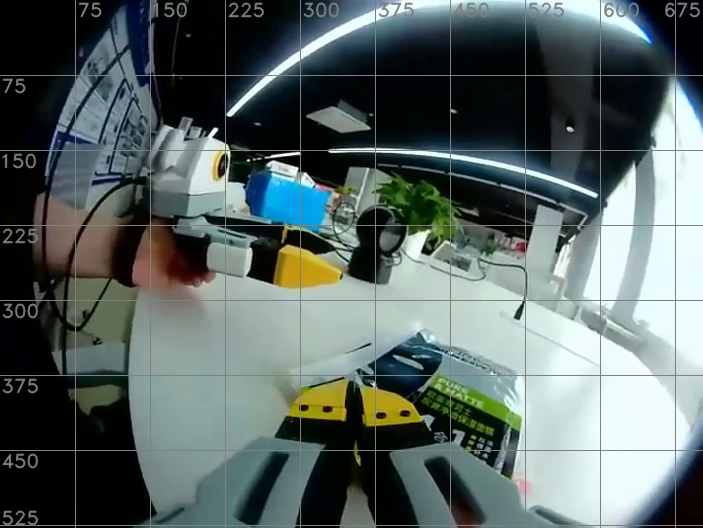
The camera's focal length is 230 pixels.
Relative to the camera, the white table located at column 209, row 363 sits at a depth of 122mm.
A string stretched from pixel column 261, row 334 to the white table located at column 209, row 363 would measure 58mm.
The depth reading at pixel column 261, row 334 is 177mm.
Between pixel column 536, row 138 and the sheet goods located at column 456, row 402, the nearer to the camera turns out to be the sheet goods located at column 456, row 402.
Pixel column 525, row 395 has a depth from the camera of 170mm.
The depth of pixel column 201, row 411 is 86mm.
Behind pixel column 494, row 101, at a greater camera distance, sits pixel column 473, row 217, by 3246mm.
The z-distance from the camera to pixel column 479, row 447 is 86mm.
